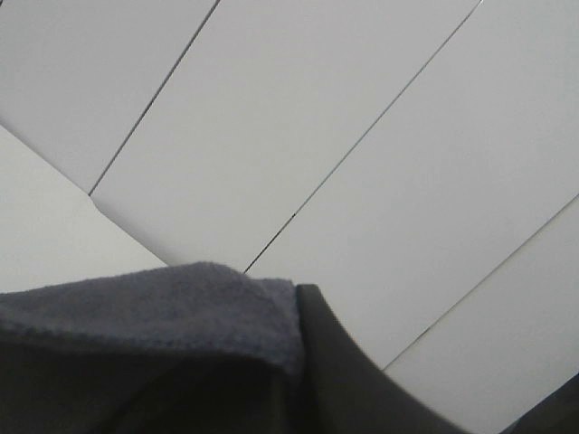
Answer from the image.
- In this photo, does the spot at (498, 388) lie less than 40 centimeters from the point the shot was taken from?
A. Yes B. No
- B
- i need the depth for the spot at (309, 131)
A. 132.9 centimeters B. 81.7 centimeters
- B
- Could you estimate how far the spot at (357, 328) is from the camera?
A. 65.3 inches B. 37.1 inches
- B
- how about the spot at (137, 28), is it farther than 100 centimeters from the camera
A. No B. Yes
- A
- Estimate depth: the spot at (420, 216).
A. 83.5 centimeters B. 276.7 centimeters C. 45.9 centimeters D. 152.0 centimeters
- A
